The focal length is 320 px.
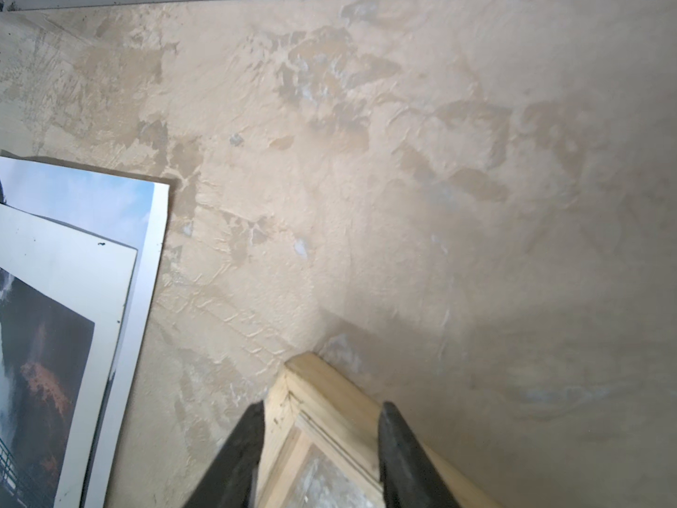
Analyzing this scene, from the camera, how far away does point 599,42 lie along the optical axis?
10.3 cm

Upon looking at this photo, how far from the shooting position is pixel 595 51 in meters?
0.103

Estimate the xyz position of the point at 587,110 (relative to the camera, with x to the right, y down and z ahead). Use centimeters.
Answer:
(7.8, -4.2, 10.2)

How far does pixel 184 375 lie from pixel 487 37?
19.6 centimetres

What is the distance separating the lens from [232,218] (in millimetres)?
160

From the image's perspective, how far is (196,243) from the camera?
16.9cm

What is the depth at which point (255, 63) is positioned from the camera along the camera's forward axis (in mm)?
164

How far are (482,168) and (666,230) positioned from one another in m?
0.050

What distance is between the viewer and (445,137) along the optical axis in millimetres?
119

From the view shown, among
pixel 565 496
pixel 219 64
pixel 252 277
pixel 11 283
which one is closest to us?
pixel 565 496

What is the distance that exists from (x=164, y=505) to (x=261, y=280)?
123 millimetres

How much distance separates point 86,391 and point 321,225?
18.8 centimetres

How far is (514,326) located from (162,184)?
0.616ft

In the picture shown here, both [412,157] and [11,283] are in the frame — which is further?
[11,283]

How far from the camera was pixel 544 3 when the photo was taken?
0.110 meters

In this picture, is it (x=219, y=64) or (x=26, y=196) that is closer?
(x=219, y=64)

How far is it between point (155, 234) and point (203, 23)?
0.124 metres

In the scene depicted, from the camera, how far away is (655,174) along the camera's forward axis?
0.310 ft

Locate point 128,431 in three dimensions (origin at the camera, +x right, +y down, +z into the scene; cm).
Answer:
(-12.2, 9.6, 17.8)

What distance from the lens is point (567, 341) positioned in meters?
0.099

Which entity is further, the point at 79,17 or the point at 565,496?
the point at 79,17

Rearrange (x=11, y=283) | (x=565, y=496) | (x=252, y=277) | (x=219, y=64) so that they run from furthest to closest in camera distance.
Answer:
(x=11, y=283), (x=219, y=64), (x=252, y=277), (x=565, y=496)

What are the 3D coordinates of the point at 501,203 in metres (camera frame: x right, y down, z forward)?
(0.055, -0.016, 0.110)
